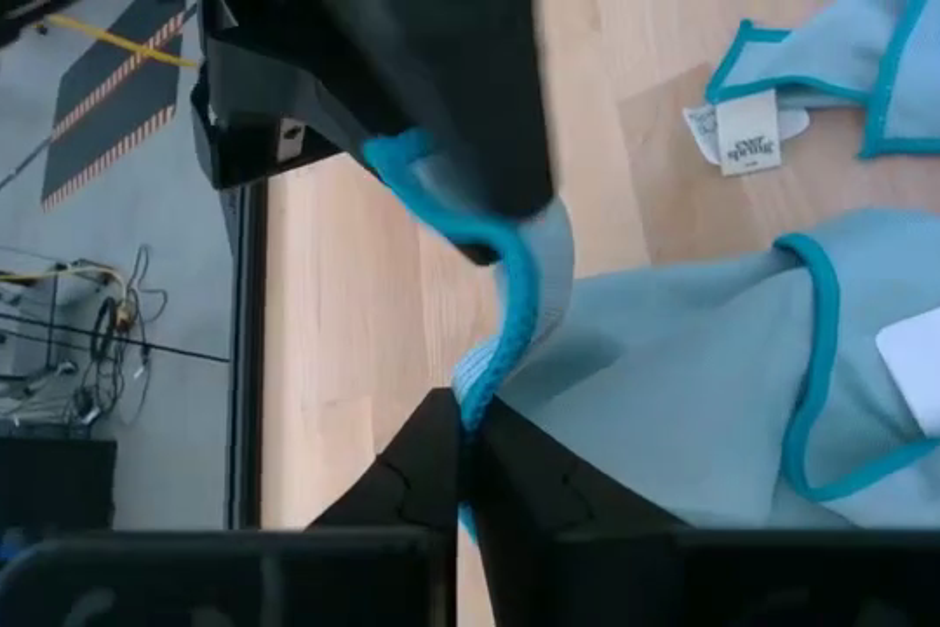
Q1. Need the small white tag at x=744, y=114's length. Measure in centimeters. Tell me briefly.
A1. My estimate is 3.5cm.

